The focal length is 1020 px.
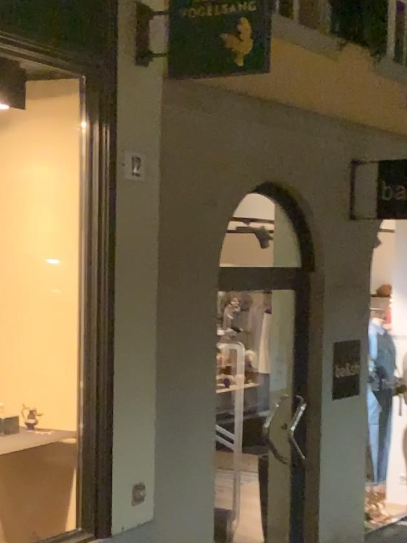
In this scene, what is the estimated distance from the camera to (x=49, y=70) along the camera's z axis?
15.5ft

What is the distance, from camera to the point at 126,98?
5009 mm

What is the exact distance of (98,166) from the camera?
16.5ft

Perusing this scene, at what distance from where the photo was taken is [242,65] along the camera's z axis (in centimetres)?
495

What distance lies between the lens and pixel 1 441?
4.72m

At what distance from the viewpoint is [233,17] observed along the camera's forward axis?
4.90 metres
